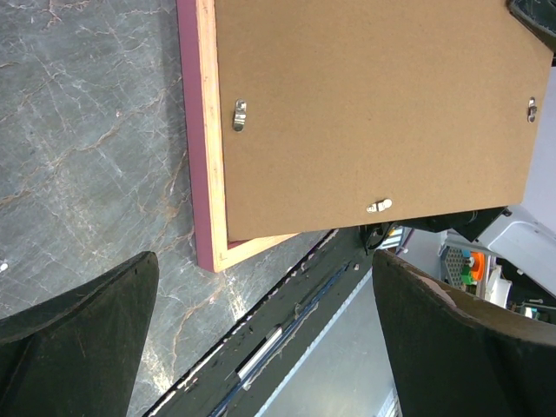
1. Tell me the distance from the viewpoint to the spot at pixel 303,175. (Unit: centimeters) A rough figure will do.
30
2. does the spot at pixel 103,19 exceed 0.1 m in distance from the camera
Yes
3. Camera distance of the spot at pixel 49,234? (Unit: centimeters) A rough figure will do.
21
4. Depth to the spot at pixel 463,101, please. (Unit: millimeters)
323
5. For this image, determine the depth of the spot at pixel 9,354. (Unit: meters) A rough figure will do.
0.06
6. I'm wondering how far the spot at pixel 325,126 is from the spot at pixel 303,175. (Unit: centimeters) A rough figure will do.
4
